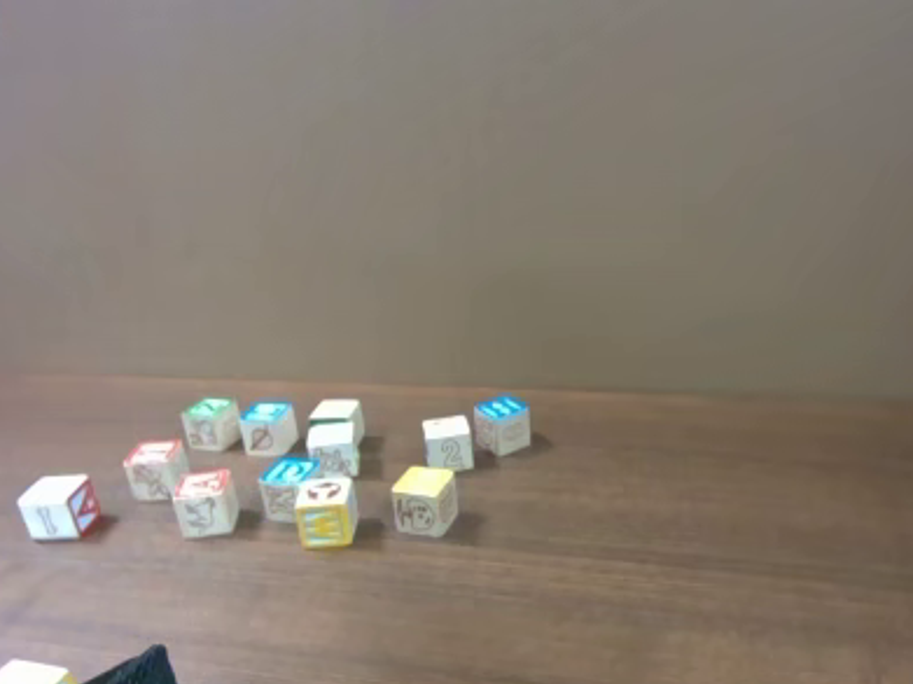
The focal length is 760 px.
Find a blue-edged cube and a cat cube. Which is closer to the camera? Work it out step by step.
Blue-edged cube: at (505, 433), depth ≈ 53.8 cm
Cat cube: at (59, 505), depth ≈ 46.1 cm
Compare the depths: 46.1 < 53.8
Closer: cat cube
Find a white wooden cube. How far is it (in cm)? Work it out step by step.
Location: (204, 491)
Edge pixels: (199, 472), (212, 536)
Size in the image = sqrt((212 - 199)^2 + (536 - 472)^2) = 65 px
True size ≈ 4.0 cm
Depth = focal length * true size / size in the image = 760 * 4.0 / 65 = 46.8 cm
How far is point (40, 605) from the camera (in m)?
0.414
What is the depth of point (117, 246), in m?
0.675
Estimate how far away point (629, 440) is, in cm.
55.4
